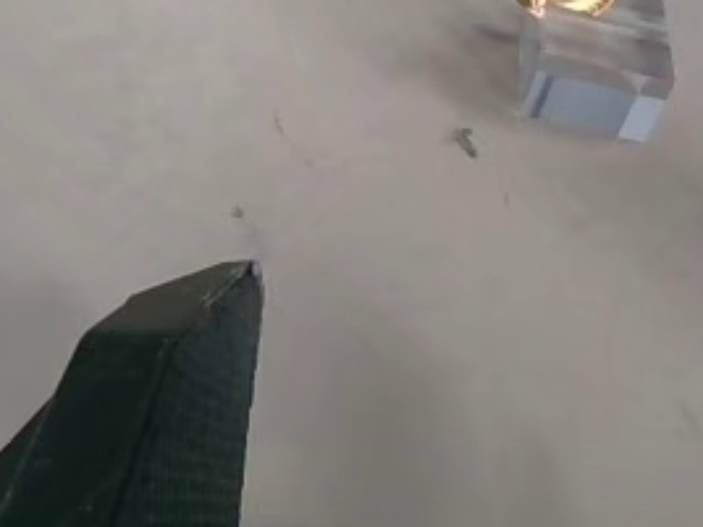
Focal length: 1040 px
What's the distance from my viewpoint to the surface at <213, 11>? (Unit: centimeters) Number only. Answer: 22.0
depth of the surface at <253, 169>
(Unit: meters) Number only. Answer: 0.194
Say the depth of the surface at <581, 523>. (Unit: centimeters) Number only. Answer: 15.6
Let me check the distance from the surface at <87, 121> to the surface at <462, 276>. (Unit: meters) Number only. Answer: 0.075
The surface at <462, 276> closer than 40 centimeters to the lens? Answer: Yes.
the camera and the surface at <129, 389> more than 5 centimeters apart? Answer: Yes.
